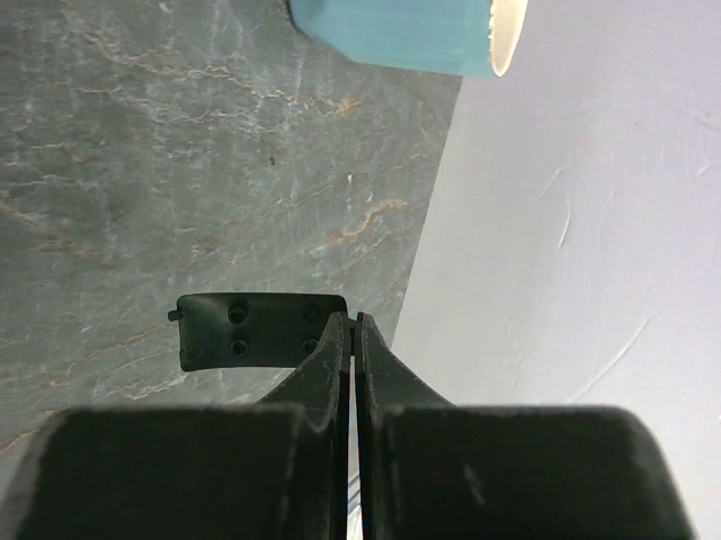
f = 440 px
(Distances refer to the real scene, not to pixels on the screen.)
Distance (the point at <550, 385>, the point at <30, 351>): 20 in
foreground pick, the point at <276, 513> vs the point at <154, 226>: the point at <276, 513>
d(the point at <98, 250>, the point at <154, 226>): 1 in
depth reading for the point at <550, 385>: 20 in
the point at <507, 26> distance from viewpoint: 9 in
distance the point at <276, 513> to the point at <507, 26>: 10 in
